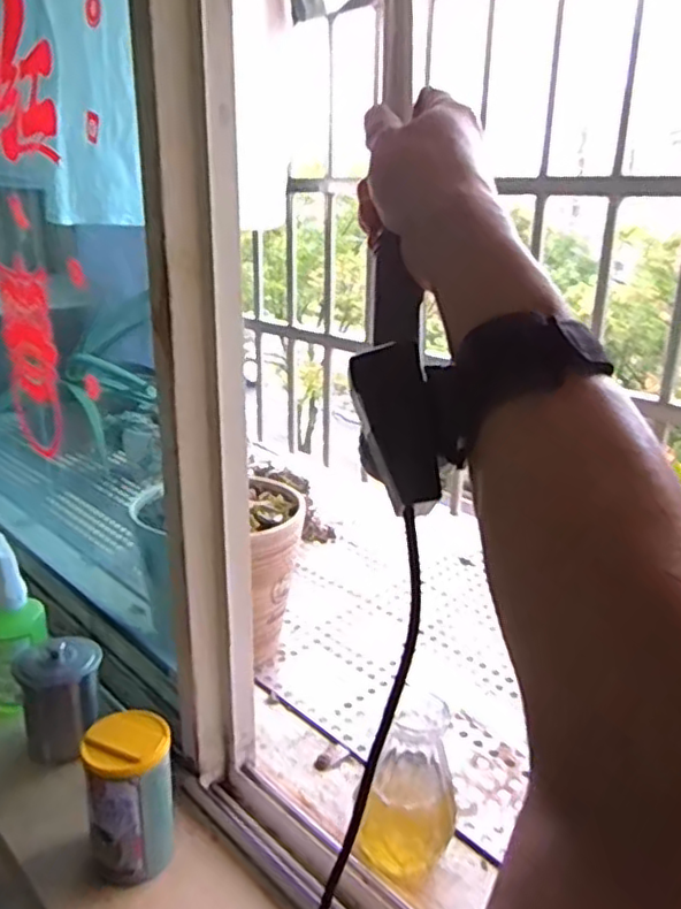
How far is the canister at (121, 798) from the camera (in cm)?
56.3
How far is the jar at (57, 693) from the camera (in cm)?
69.6
